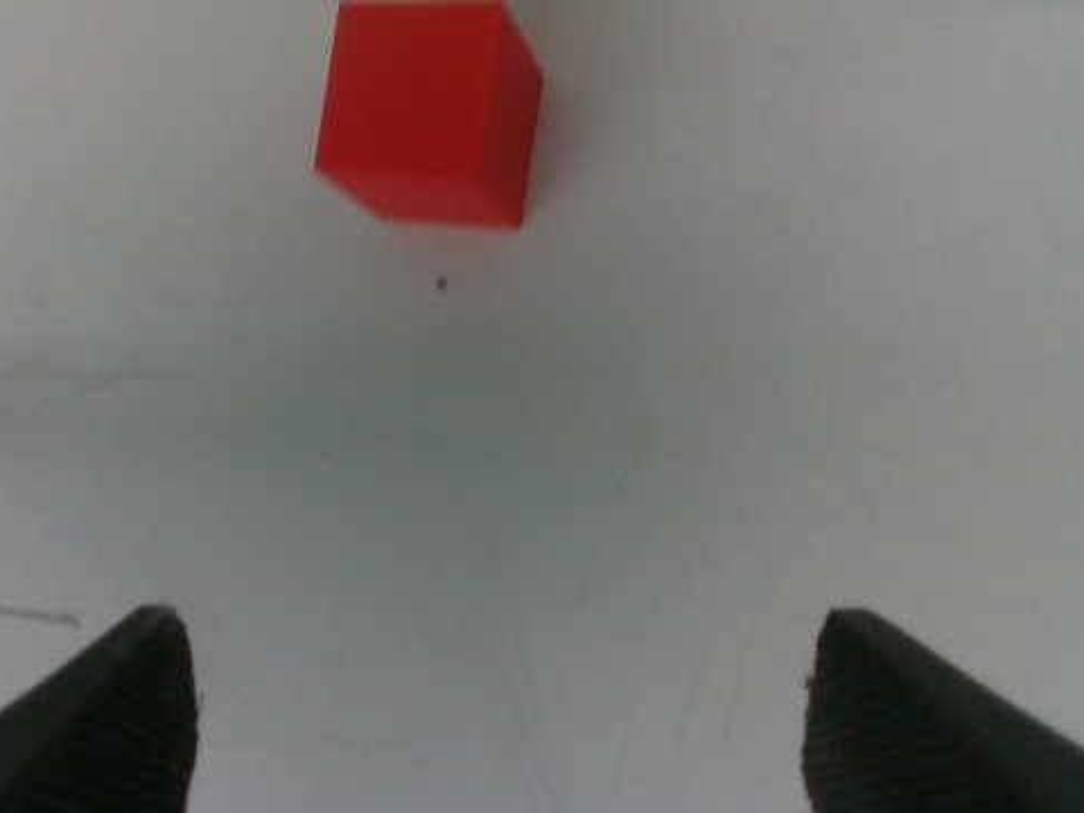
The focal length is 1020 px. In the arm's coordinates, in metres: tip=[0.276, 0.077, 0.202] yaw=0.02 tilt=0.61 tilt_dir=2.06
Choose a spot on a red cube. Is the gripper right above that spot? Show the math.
Red cube: pixel (434, 80)
Spot straight below the gripper: (664, 637)
Offset right in the image: about -0.051 m
Offset up in the image: about 0.154 m
Image right, in the arm's axes = (cos(yaw), sin(yaw)) = (cos(0.02), sin(0.02)) = (1.000, 0.020)
Image up, in the arm's axes = (-sin(yaw), cos(yaw)) = (-0.020, 1.000)
Move = offset right * image right + offset up * image up = -0.051 * (1.000, 0.020) + 0.154 * (-0.020, 1.000) = (-0.054, 0.153) m
New position = tip + move = (0.276, 0.077) + (-0.054, 0.153) = (0.222, 0.230) m
Length of the move = sqrt((-0.054)^2 + 0.153^2) = 0.162 m
Lined up (within 0.02 m)? 0.162 >= 0.02, so no
